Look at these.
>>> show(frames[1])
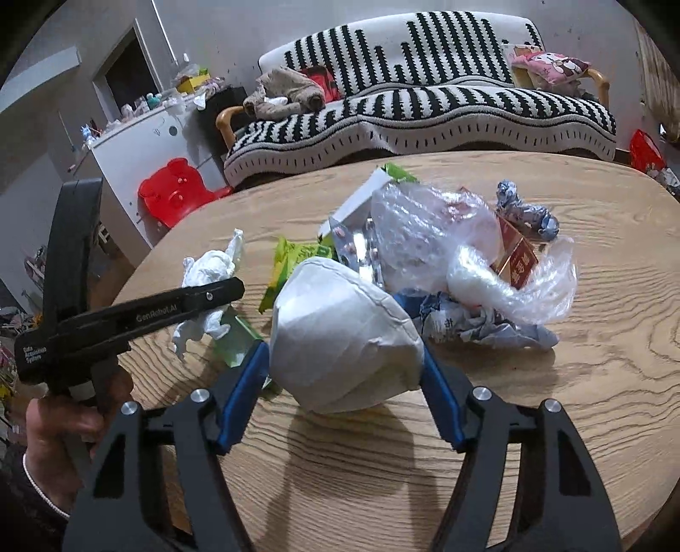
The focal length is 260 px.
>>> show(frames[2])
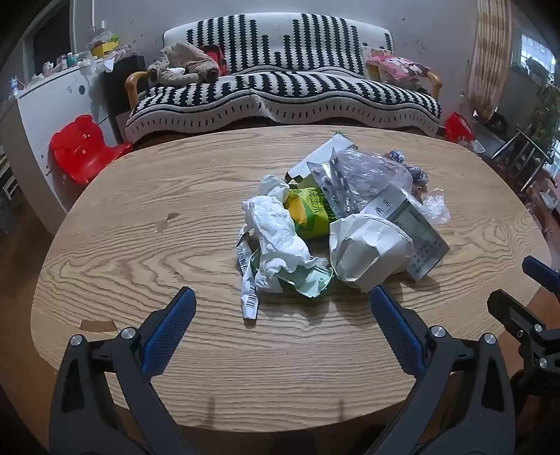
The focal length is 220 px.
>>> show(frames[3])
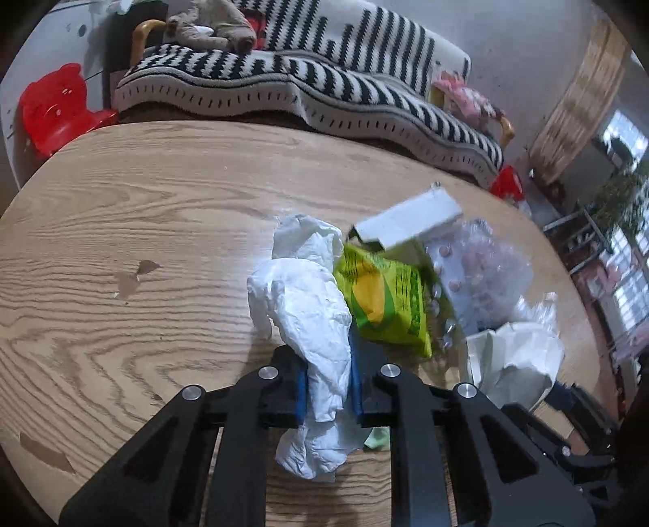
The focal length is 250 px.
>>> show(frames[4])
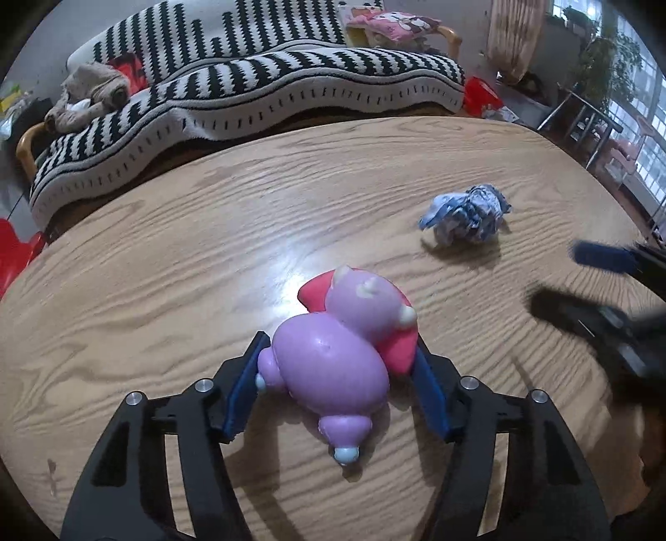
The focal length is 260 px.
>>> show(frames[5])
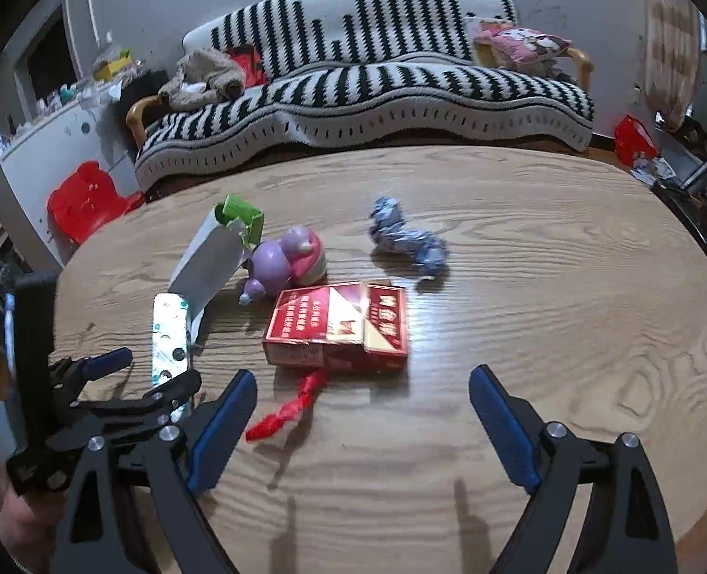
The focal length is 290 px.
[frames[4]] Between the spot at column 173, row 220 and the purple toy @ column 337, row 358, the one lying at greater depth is the spot at column 173, row 220.
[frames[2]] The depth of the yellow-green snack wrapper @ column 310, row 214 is 220 mm.
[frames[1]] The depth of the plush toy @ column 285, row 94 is 996 mm.
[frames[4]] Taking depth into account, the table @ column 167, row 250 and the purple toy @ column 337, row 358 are 158 mm apart.
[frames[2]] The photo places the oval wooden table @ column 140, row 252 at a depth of 234 mm.
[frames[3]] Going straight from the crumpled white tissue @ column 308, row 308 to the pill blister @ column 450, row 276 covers 122 mm.
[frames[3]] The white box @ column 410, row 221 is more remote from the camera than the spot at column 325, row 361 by 124 mm.
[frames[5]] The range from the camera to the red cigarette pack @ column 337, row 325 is 179 mm.
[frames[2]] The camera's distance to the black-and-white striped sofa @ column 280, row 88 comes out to 775 mm.
